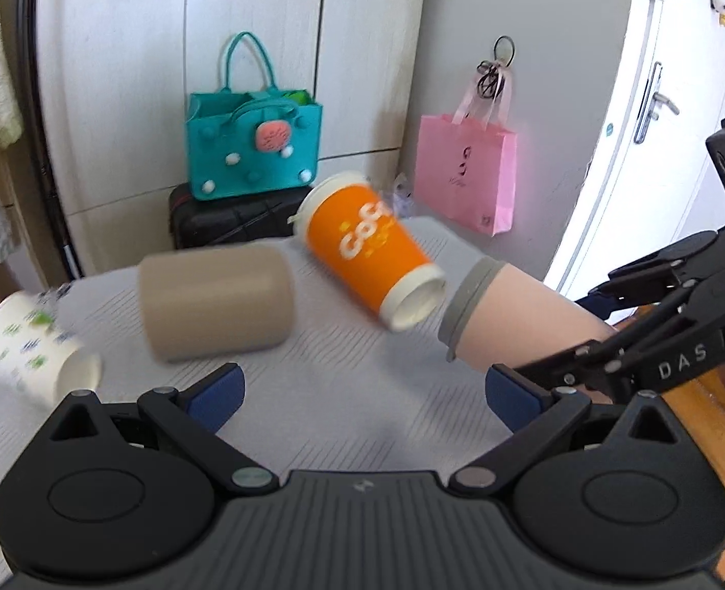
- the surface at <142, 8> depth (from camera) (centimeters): 53.4
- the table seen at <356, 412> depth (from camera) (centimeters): 24.8
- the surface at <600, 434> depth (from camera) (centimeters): 8.1
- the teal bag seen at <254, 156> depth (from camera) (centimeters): 73.4
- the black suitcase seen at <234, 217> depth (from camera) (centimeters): 77.5
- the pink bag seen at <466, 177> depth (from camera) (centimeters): 91.1
